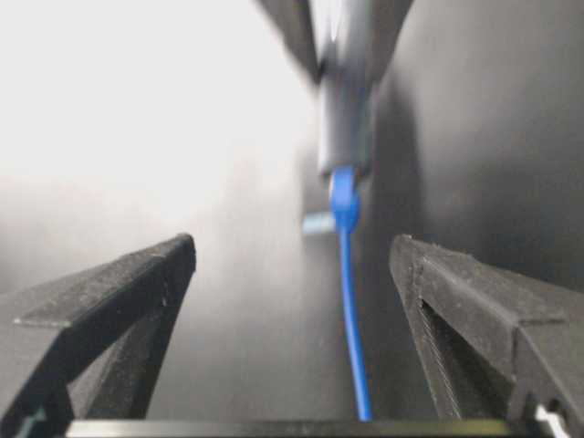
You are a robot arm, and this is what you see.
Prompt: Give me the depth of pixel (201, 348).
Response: 311 mm

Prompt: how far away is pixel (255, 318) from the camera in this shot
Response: 313 mm

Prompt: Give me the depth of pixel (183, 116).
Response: 376 mm

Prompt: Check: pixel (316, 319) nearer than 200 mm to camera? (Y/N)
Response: N

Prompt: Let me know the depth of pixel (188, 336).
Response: 315 mm

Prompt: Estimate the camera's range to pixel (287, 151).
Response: 351 mm

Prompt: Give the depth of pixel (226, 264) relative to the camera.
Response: 329 mm

